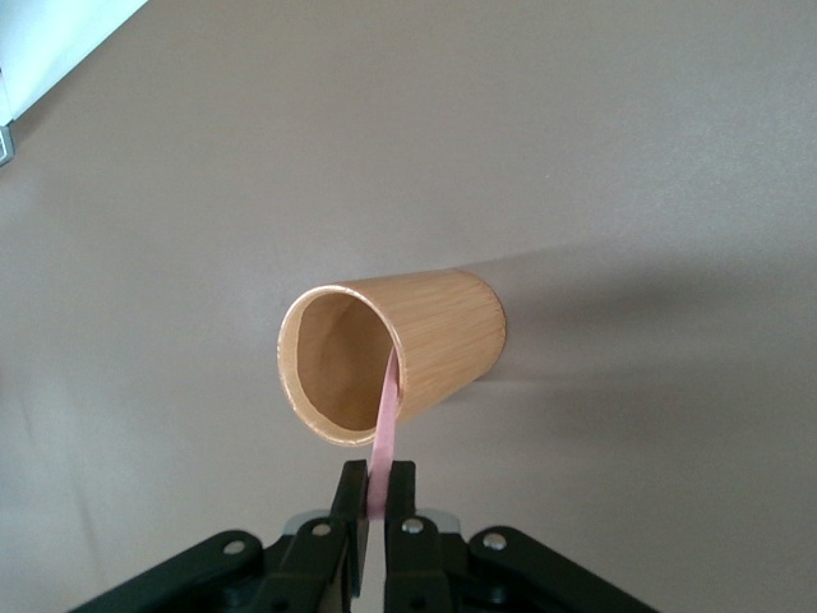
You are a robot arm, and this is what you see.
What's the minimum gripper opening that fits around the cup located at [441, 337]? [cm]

7.1 cm

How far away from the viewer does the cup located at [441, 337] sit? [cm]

25.3 cm

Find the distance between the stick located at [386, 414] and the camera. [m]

0.180 m

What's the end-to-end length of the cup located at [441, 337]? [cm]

14.1 cm

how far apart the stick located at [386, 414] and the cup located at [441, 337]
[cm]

8.1 cm

